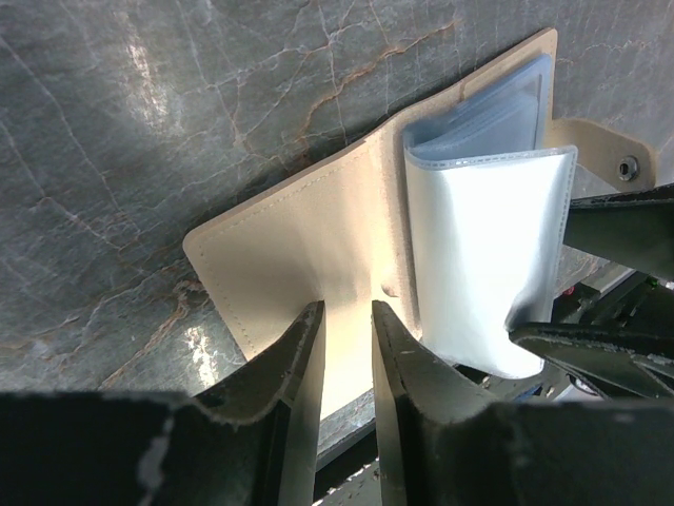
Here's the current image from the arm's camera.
Q: Is pixel x=460, y=162 set back farther from the camera than pixel x=562, y=50? Answer yes or no.
A: no
Q: Say which is more distant from the camera: pixel x=379, y=21 or pixel x=600, y=61.
A: The farther one is pixel x=600, y=61.
Q: Camera-wise, pixel x=38, y=293 or pixel x=583, y=266, which is closer?
A: Pretty sure it's pixel x=38, y=293.
Q: What is the direct line distance between pixel x=600, y=61 and pixel x=38, y=293?
A: Roughly 9.3in.
Q: how far pixel x=583, y=266 from pixel x=531, y=138
A: Roughly 7.5in.
Q: What's the range from the camera to pixel x=531, y=138?
A: That's 6.7in.
